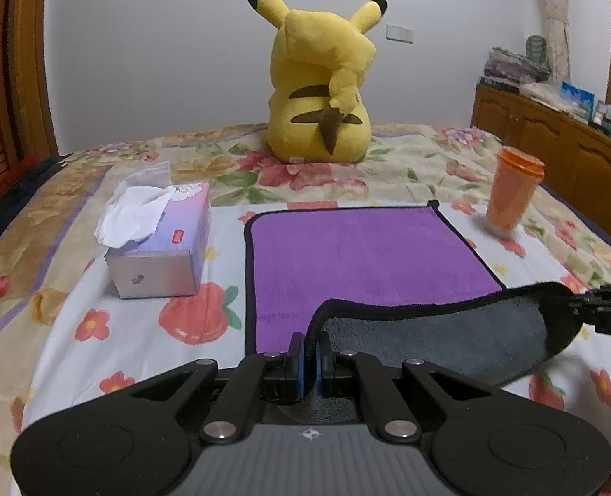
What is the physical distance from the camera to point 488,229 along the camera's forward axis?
430mm

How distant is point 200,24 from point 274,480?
1684 millimetres

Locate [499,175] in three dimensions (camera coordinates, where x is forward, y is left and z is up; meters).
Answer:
(0.386, -0.289, 0.114)

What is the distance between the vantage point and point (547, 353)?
18.7 centimetres

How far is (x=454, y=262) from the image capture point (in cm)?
34.6

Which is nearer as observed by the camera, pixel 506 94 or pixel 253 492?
pixel 253 492

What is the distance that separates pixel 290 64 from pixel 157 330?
0.572m

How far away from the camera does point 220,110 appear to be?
1450 mm

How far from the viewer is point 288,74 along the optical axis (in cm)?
59.1

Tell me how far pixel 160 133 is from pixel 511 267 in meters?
1.659

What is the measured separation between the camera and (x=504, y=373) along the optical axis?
0.183 meters

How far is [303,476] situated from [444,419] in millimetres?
37

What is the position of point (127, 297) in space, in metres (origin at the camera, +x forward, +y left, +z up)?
(0.274, 0.184, -0.048)

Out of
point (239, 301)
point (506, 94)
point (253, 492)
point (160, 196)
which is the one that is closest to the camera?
point (253, 492)

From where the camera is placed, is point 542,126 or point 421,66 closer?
point 542,126

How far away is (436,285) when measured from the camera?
311mm

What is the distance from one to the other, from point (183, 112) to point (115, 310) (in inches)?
57.55

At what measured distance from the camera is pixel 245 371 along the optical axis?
0.087 meters

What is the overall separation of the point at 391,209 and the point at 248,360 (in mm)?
393

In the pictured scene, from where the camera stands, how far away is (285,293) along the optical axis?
0.956 feet

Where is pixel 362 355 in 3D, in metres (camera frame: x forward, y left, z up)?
(0.103, -0.020, -0.038)

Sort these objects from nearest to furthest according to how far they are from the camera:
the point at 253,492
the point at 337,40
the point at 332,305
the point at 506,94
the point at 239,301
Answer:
the point at 253,492 < the point at 332,305 < the point at 239,301 < the point at 337,40 < the point at 506,94
